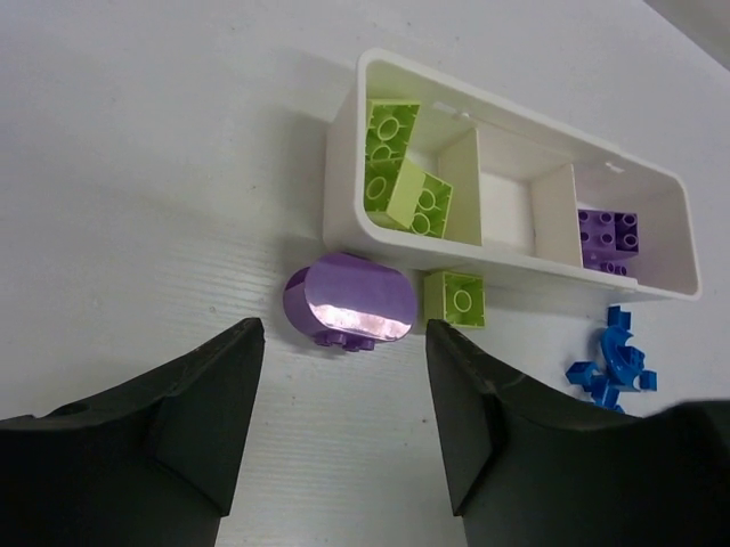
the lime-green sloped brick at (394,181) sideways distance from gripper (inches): right: 0.8
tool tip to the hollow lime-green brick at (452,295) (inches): 4.9
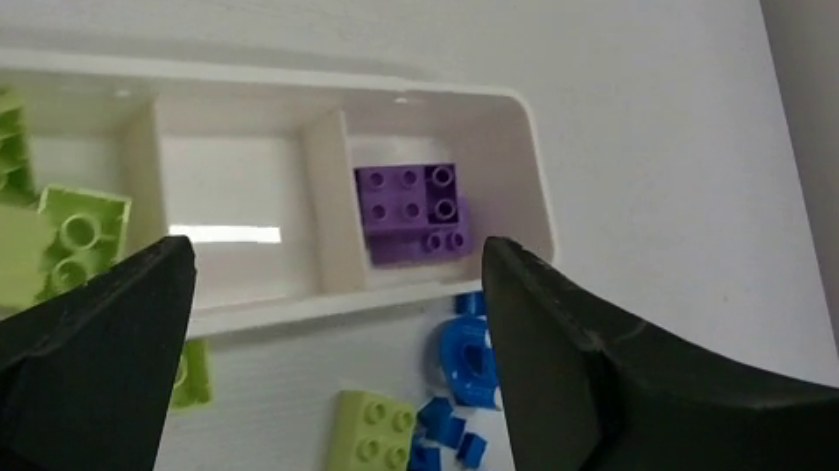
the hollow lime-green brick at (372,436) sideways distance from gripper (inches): right: 0.2
